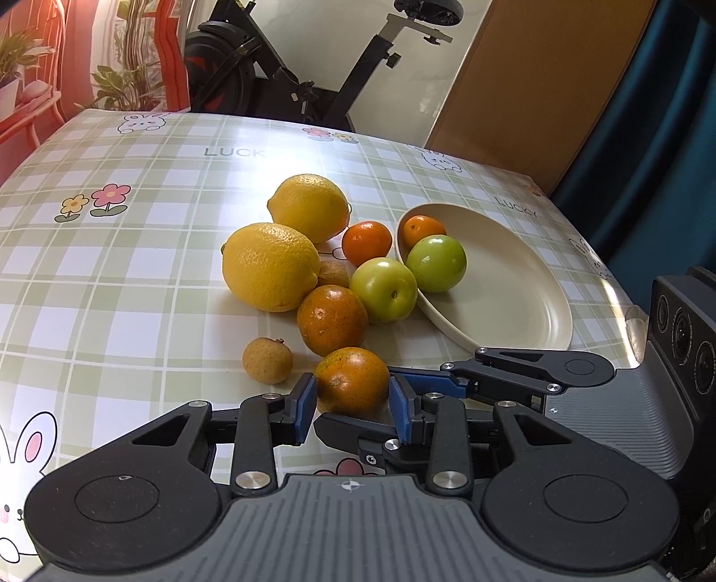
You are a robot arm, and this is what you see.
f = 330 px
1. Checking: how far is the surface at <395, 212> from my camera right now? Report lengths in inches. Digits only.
13.8
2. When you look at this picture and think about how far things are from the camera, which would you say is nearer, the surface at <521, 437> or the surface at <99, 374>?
surface at <521, 437>
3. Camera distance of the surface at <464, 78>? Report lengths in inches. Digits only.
21.9
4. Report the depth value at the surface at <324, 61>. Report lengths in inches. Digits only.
43.6
